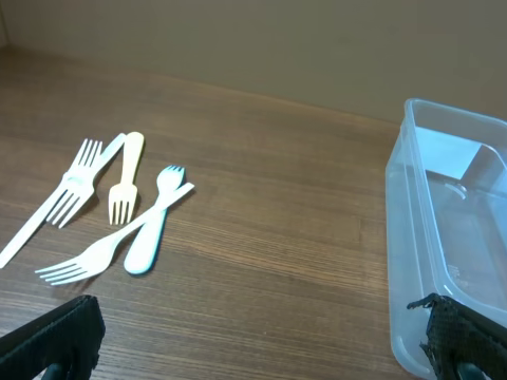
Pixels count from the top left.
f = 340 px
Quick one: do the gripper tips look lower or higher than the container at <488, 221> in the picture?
Lower.
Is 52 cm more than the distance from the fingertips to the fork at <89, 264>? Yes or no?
Yes.
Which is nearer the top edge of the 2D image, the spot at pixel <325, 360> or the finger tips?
The finger tips.
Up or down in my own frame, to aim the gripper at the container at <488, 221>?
Down.
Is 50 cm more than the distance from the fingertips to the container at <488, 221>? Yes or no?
Yes.
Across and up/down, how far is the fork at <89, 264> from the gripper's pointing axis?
14.5 cm left; 10.5 cm down.
